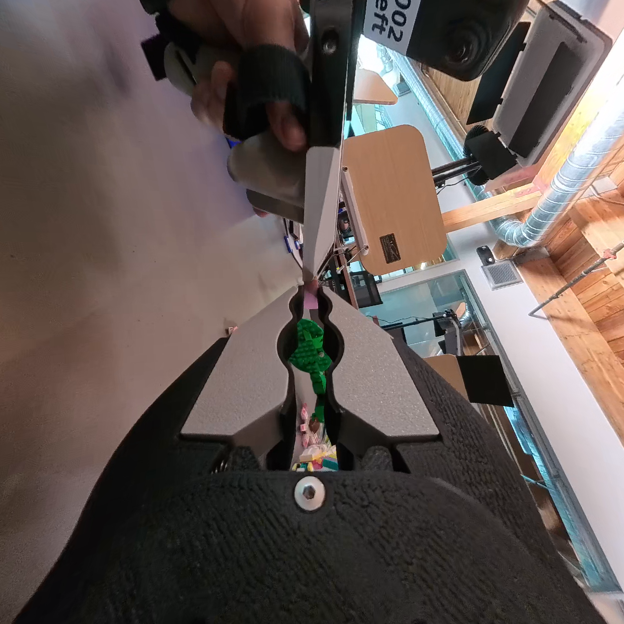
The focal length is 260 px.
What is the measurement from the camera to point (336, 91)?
0.364 feet

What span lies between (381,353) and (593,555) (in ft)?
15.159

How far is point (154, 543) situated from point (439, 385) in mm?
74

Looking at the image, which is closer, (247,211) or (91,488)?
(91,488)

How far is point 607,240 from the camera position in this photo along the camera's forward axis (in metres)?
2.428

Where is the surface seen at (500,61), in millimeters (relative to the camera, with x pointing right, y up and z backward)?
(482, 641, -669)

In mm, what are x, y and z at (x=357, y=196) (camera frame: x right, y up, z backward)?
(113, 283, -644)

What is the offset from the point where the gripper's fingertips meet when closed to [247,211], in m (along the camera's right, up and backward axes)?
(-0.094, 0.133, -0.229)

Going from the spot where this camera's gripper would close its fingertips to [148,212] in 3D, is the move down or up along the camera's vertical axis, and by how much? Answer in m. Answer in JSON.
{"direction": "up", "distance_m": 0.056}

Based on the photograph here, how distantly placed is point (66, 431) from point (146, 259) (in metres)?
0.104

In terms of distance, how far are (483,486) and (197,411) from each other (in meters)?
0.069

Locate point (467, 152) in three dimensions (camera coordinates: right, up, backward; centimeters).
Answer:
(117.2, 120.1, -197.7)

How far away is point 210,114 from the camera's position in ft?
0.493

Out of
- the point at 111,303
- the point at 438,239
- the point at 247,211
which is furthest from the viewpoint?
the point at 438,239

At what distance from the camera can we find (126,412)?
12.8 centimetres

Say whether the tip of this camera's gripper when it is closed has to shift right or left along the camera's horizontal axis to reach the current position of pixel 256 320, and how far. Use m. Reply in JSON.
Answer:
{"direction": "left", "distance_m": 0.022}

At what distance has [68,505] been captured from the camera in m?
0.098

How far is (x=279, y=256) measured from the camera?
18.96 inches

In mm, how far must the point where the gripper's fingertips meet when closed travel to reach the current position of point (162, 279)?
104

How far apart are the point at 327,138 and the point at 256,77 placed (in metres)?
0.040

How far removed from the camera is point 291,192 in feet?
0.439

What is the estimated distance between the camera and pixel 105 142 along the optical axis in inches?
6.33

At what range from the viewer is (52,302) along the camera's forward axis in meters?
0.111

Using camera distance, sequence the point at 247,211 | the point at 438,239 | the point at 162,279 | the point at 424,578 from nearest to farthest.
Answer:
the point at 424,578 < the point at 162,279 < the point at 247,211 < the point at 438,239

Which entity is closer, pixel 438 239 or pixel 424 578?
pixel 424 578

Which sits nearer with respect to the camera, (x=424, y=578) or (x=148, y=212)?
(x=424, y=578)

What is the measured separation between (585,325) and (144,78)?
4675mm
